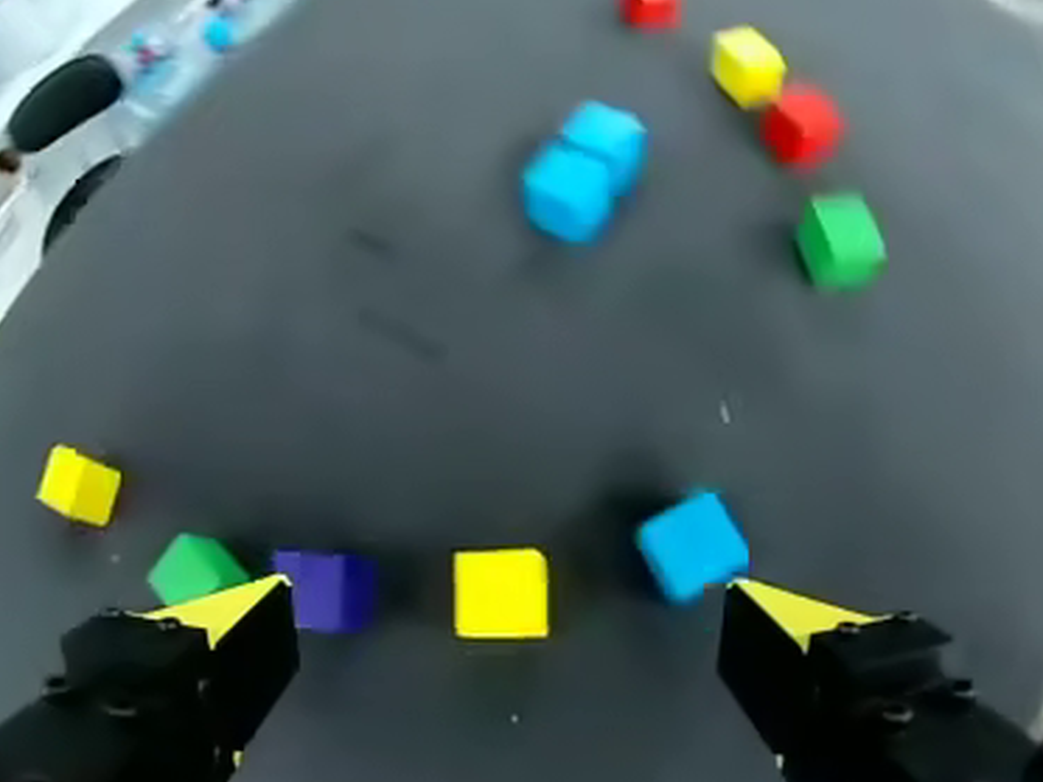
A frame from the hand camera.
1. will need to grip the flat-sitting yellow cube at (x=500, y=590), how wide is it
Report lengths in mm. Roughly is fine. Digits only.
32
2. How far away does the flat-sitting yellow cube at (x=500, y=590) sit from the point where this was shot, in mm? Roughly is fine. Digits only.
194
